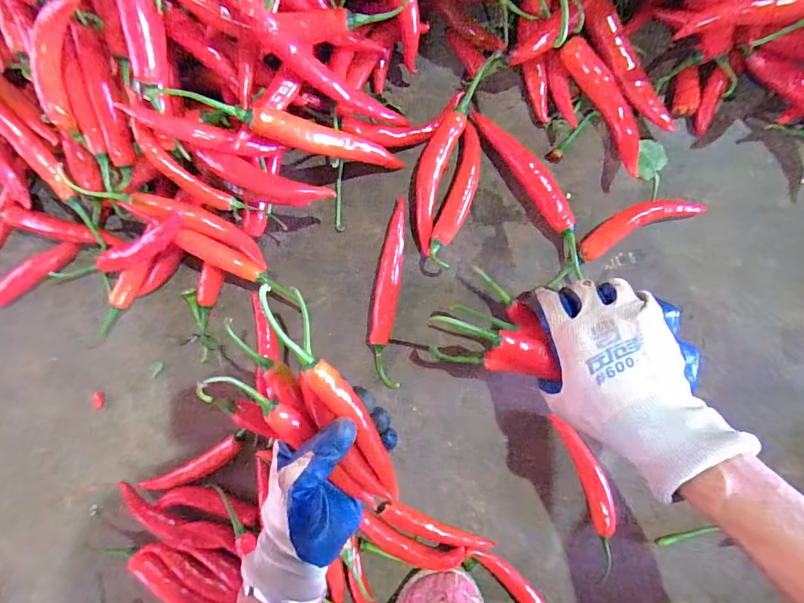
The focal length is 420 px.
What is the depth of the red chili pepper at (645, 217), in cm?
34.9
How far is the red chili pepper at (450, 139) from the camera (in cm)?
35.6
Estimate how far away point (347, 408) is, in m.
0.296
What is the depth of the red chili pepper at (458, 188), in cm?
36.2
